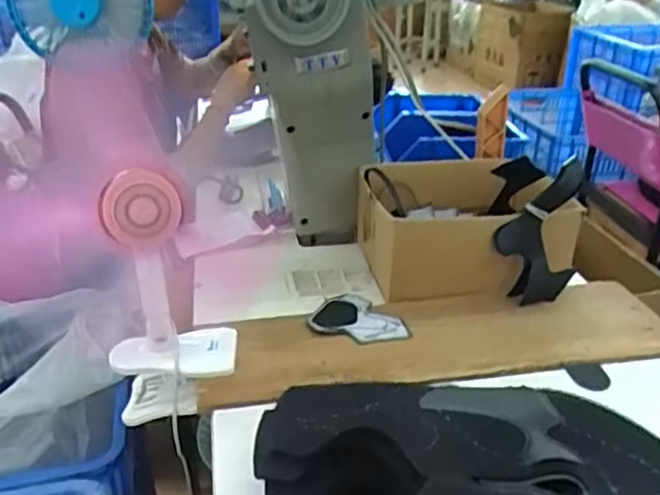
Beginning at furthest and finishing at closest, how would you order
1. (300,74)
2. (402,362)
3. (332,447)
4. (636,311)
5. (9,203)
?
(9,203) → (300,74) → (636,311) → (402,362) → (332,447)

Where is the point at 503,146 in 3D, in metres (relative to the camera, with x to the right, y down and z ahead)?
(0.279, -0.163, 1.022)

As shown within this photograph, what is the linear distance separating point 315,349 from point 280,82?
390 millimetres

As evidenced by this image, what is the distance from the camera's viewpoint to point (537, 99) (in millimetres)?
2634

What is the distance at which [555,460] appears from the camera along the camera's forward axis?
0.47 m

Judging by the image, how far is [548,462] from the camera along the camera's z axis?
46.9 centimetres

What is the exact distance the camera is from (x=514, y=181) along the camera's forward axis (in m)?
0.84

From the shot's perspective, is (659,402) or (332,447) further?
(659,402)

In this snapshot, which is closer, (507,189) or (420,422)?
(420,422)

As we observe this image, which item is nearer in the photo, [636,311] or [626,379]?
[626,379]

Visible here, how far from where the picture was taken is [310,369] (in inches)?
28.51

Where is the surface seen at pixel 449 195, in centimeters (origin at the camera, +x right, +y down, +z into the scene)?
(19.5, -8.5, 103.6)

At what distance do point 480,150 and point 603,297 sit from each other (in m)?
0.32

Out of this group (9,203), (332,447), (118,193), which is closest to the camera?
(332,447)

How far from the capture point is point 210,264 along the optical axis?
96.8 centimetres

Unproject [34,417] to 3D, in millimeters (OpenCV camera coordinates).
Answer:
(-427, 246, 917)

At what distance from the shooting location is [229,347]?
0.75 metres

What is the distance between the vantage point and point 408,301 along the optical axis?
0.85 meters

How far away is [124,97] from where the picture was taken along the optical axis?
3.510 ft

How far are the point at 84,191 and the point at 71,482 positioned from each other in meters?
0.74

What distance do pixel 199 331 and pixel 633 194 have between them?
1599 millimetres

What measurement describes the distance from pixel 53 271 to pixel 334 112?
0.79 m

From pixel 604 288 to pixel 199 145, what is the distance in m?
0.89
